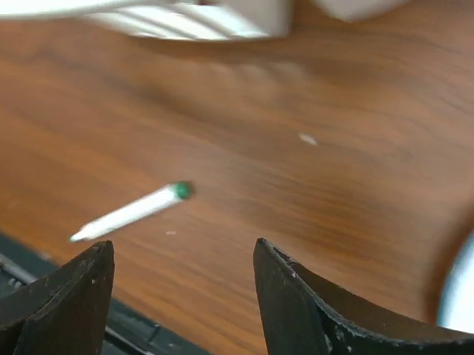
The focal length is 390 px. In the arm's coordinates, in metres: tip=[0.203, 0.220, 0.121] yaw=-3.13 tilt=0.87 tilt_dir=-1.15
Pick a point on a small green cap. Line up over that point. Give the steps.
Small green cap: pixel (183, 188)
Where the gripper would land: (258, 214)
Error right in the image ≈ -0.050 m
Error up in the image ≈ 0.016 m
Image right, in the arm's axes = (cos(yaw), sin(yaw)) = (cos(-3.13), sin(-3.13)) = (-1.000, -0.012)
Image up, in the arm's axes = (-sin(yaw), cos(yaw)) = (0.012, -1.000)
Move = error right * image right + error up * image up = -0.050 * (-1.000, -0.012) + 0.016 * (0.012, -1.000) = (0.050, -0.015) m
Target = tip + move = (0.203, 0.220) + (0.050, -0.015) = (0.253, 0.205) m
Length of the move = sqrt(0.050^2 + (-0.015)^2) = 0.052 m
Already lined up (within 0.02 m)? 0.052 >= 0.02, so no
